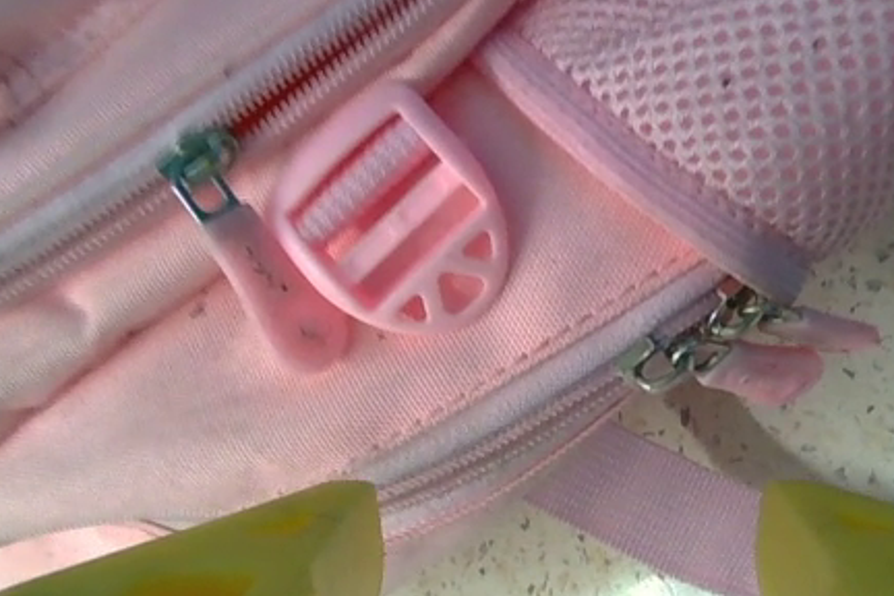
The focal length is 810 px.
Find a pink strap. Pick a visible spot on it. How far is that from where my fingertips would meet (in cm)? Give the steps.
Where the fingertips would meet: at (567, 520), depth ~ 9.3 cm
Pink strap: at (669, 512), depth ~ 19.9 cm
Forward = object depth - fingertip depth = 19.9 - 9.3 = 10.6 cm
Right of the fingertips ~ 2.7 cm
Down from the fingertips ~ 3.8 cm
Straight-line distance = sqrt(forward**2 + right**2 + down**2) = sqrt(10.6**2 + 2.7**2 + 3.8**2) = 11.6 cm
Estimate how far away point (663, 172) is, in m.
0.125
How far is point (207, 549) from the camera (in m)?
0.073
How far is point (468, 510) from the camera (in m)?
0.144
